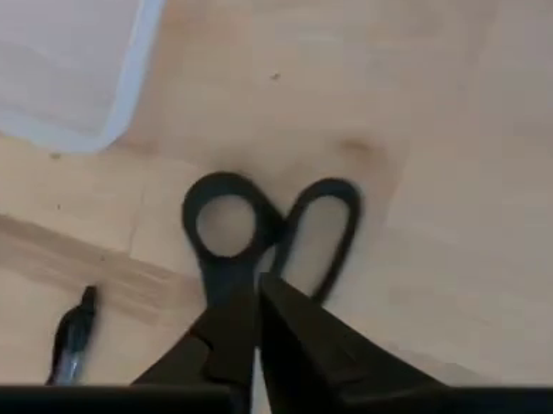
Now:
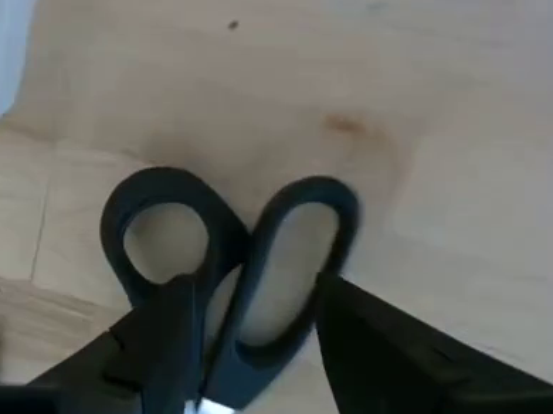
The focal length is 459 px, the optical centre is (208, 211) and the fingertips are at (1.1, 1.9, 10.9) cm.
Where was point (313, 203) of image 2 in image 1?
[329, 197]
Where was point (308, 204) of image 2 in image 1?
[325, 198]
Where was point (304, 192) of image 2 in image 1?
[323, 189]
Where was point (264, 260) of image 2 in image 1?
[293, 240]
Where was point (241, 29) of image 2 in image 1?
[282, 78]
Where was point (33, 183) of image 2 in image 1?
[134, 182]
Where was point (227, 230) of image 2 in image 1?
[269, 214]
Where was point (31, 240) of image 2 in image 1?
[129, 223]
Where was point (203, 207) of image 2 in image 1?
[253, 198]
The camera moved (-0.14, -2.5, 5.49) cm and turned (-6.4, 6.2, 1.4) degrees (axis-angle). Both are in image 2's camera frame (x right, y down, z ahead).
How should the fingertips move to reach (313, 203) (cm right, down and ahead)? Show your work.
Same point in image 1: (329, 197)
Lens distortion: small
Without the rotation = (329, 197) rotated by (6.4, -6.2, -1.4) degrees = (277, 144)
Shift in y = 144 - 203 = -59 px
Pixels from centre = 144 - 211 = -67 px
Depth = (focal length · move down - pixels from centre · move ahead) / shift = (459 · (-2.5) - (-67) · 5.49) / (-59) = (-1147.5 - (-367.83)) / (-59) = -779.67 / (-59) = 13.2 cm
Right of the camera = (x - centre x) · depth / focal length = (313 - 208) · 13.2 / 459 = 3.0 cm
Down from the camera = (y - centre y) · depth / focal length = (203 - 211) · 13.2 / 459 = -0.2 cm
From the fingertips = (right, down, depth) - fingertips = (3.0, -0.2, 13.2) - (1.1, 1.9, 10.9) = (1.9, -2.1, 2.3) cm
Between the fingers? no
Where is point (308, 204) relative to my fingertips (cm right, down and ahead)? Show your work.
Same point in image 1: (325, 198)
Lens distortion: small
Without the rotation = (325, 198) rotated by (6.4, -6.2, -1.4) degrees = (273, 145)
Shift in y = 145 - 204 = -59 px
Pixels from centre = 145 - 211 = -66 px
Depth = (focal length · move down - pixels from centre · move ahead) / shift = (459 · (-2.5) - (-66) · 5.49) / (-59) = (-1147.5 - (-362.34)) / (-59) = -785.16 / (-59) = 13.3 cm
Right of the camera = (x - centre x) · depth / focal length = (308 - 208) · 13.3 / 459 = 2.9 cm
Down from the camera = (y - centre y) · depth / focal length = (204 - 211) · 13.3 / 459 = -0.2 cm
From the fingertips = (right, down, depth) - fingertips = (2.9, -0.2, 13.3) - (1.1, 1.9, 10.9) = (1.8, -2.1, 2.4) cm
Between the fingers? no
